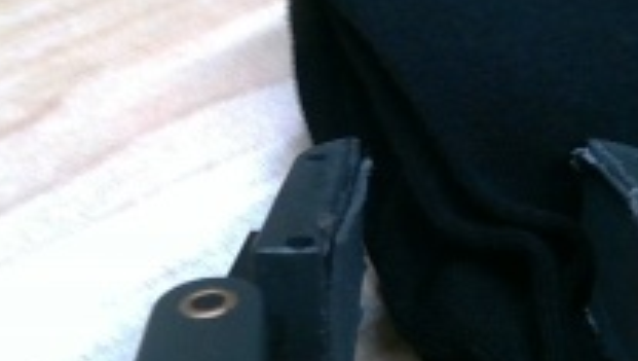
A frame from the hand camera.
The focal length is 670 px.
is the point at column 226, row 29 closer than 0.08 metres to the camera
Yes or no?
No

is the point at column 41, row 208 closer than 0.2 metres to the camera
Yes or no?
Yes

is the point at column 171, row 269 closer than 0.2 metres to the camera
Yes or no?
Yes

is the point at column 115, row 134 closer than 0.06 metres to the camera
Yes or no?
No

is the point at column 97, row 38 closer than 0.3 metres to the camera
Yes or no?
Yes

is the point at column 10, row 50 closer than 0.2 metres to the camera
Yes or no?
Yes

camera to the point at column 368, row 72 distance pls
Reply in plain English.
The z-distance from the camera to the point at column 368, row 72 is 0.097 metres.

